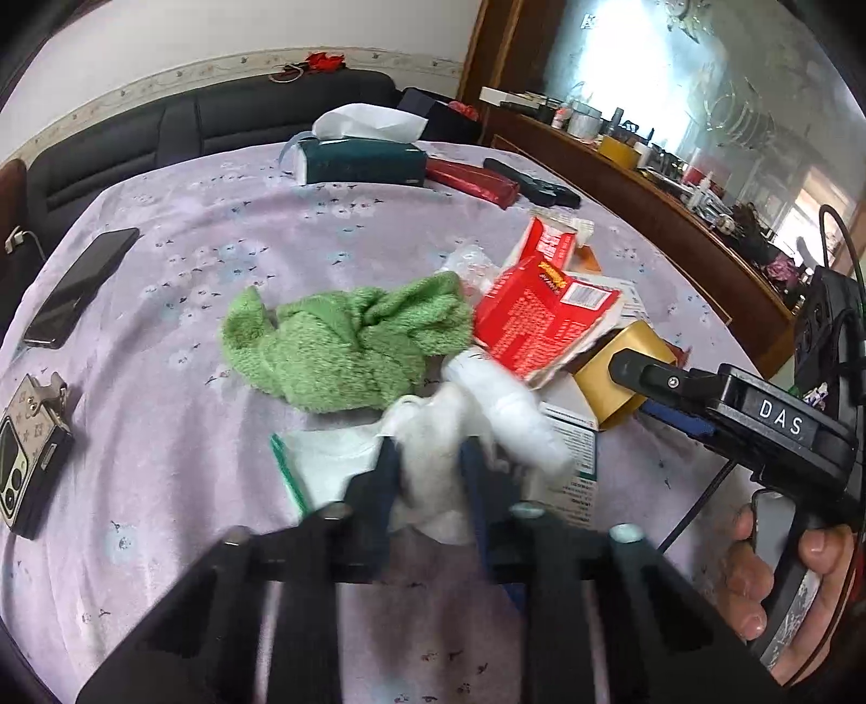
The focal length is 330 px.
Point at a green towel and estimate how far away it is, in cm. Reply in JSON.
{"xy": [347, 341], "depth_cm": 13.7}
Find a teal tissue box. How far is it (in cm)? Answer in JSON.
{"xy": [363, 160], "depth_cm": 31.9}
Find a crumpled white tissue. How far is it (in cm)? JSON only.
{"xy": [433, 466], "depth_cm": 11.4}
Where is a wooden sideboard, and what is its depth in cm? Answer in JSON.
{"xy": [650, 206], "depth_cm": 56.9}
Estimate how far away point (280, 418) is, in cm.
16.2
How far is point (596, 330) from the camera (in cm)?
16.9
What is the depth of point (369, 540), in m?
0.07
